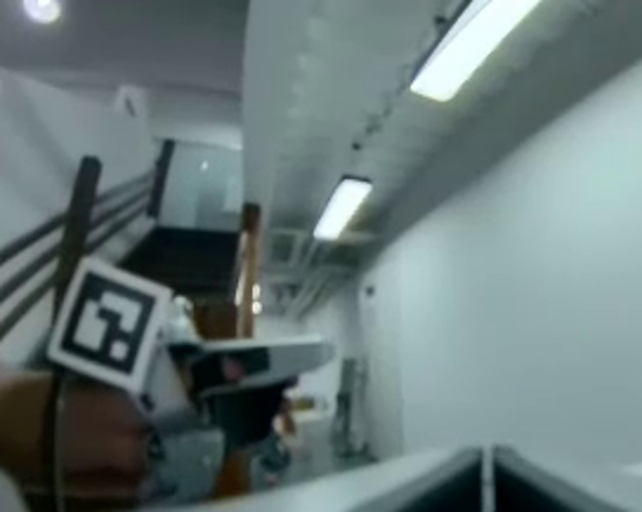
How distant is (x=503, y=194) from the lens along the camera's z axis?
1649 millimetres

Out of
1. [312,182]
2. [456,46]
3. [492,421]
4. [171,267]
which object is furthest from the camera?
[171,267]

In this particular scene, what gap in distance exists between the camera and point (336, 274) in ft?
16.57

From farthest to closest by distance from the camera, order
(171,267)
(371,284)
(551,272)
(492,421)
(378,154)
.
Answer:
1. (171,267)
2. (371,284)
3. (378,154)
4. (492,421)
5. (551,272)

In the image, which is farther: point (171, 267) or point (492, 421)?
point (171, 267)

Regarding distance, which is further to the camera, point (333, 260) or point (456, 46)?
point (333, 260)

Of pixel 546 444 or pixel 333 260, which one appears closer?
pixel 546 444

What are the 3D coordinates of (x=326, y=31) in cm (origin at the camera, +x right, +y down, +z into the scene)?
(-4.3, -104.2, 160.6)

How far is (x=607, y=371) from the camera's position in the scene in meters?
0.91

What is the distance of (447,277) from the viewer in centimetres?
219.0

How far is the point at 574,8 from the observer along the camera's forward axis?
1.11m

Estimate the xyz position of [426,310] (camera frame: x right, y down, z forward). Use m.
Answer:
(0.725, 0.390, 2.455)

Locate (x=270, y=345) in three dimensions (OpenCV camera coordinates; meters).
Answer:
(-0.039, 0.065, 0.274)

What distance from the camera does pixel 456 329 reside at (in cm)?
200.7

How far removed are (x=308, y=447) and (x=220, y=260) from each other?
2507 millimetres

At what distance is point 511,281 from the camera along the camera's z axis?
152.7 centimetres

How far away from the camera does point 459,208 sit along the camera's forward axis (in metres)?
2.11

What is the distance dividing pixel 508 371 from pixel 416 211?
5.293ft

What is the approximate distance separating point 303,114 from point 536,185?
148.3 centimetres

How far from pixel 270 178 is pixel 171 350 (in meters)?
2.45

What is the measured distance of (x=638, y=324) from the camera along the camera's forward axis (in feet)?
2.65

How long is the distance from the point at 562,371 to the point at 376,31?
1.75 m

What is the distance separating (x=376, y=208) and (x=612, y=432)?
2.93m
